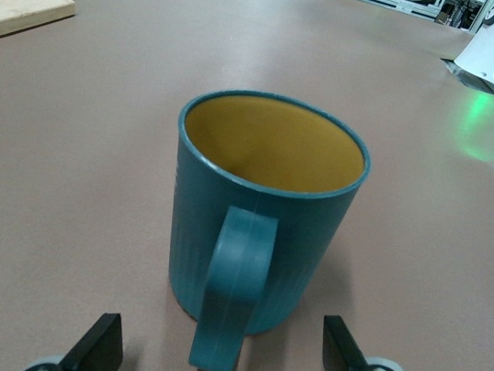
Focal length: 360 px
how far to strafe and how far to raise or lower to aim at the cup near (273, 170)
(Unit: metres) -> right: 0.03 m; up: 0.07 m
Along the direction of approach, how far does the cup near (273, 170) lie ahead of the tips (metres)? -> 0.04 m
